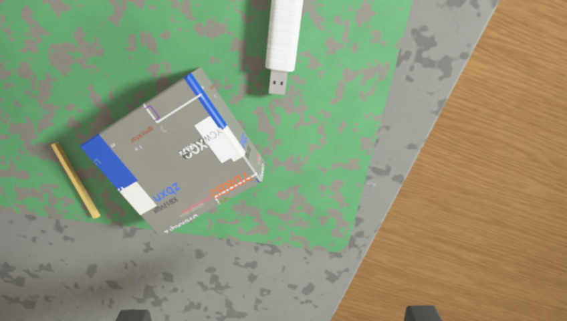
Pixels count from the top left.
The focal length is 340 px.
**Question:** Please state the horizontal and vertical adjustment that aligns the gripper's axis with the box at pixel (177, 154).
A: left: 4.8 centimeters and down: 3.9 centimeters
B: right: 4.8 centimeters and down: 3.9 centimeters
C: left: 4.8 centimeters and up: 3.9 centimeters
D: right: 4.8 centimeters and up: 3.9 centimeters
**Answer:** C: left: 4.8 centimeters and up: 3.9 centimeters

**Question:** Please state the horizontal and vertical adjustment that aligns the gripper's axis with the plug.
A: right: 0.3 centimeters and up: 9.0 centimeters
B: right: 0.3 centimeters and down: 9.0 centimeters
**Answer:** A: right: 0.3 centimeters and up: 9.0 centimeters

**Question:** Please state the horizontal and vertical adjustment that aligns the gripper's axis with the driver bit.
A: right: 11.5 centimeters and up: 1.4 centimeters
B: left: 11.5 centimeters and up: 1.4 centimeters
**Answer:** B: left: 11.5 centimeters and up: 1.4 centimeters

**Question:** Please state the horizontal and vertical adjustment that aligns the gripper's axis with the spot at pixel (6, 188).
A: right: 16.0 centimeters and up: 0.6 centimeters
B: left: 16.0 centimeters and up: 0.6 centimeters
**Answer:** B: left: 16.0 centimeters and up: 0.6 centimeters

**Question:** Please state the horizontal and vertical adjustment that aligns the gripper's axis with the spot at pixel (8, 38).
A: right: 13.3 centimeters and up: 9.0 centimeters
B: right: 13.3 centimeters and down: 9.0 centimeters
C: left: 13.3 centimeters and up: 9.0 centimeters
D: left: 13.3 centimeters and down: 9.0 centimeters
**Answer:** C: left: 13.3 centimeters and up: 9.0 centimeters

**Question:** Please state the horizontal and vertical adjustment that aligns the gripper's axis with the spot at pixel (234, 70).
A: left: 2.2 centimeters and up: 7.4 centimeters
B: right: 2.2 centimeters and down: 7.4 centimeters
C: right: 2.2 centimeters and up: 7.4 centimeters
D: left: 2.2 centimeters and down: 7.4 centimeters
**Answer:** A: left: 2.2 centimeters and up: 7.4 centimeters

